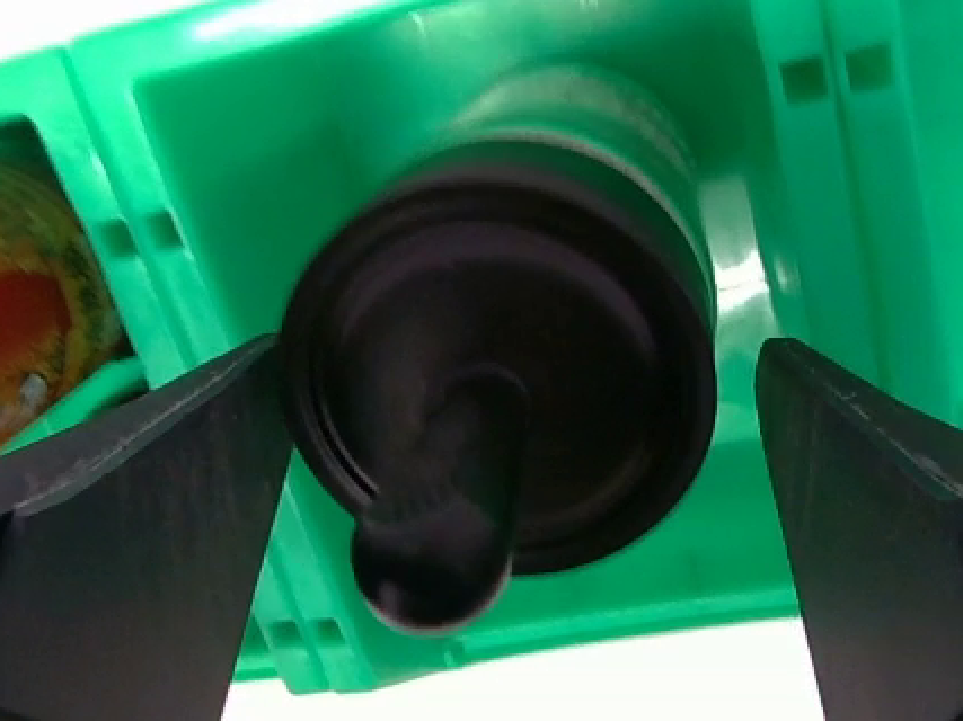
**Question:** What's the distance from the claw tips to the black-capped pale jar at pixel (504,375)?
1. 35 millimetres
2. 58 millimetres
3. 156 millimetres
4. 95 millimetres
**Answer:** 1.

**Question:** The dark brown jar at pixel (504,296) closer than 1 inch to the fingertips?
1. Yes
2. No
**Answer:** 2.

